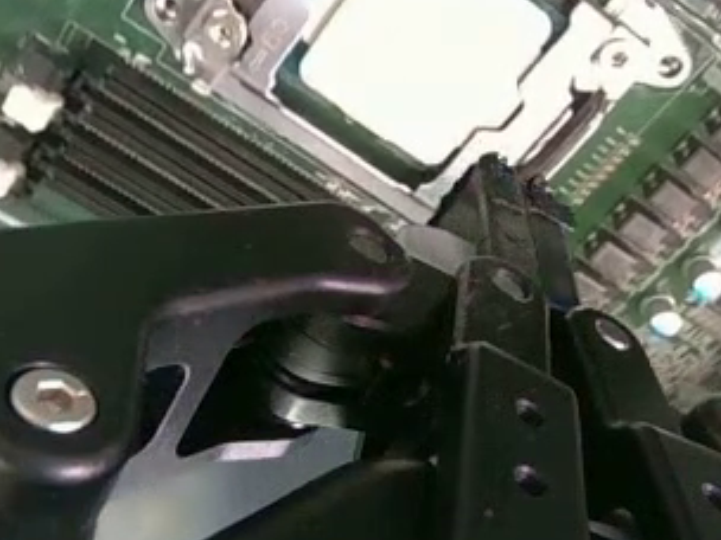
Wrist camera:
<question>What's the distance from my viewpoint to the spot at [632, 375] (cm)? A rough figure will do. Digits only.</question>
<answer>11</answer>
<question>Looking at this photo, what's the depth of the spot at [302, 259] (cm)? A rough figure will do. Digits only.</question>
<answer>10</answer>
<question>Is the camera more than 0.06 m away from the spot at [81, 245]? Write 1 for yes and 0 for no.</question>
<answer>1</answer>
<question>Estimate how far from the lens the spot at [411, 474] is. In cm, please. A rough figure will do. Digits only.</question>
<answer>9</answer>
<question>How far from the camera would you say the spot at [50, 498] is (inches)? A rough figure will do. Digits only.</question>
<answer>3</answer>
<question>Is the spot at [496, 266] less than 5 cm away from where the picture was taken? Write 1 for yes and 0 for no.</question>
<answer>0</answer>
